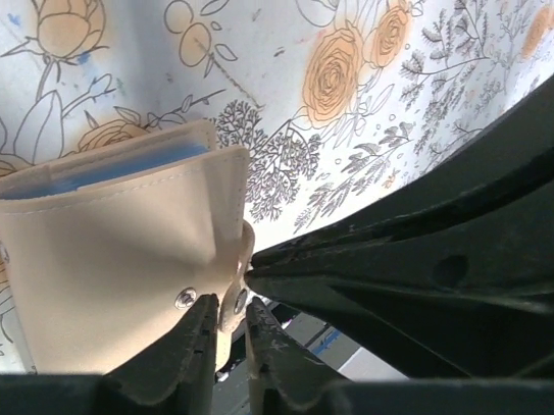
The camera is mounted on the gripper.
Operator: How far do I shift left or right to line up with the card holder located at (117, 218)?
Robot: 3.0 cm left
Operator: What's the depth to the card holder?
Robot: around 11.9 cm
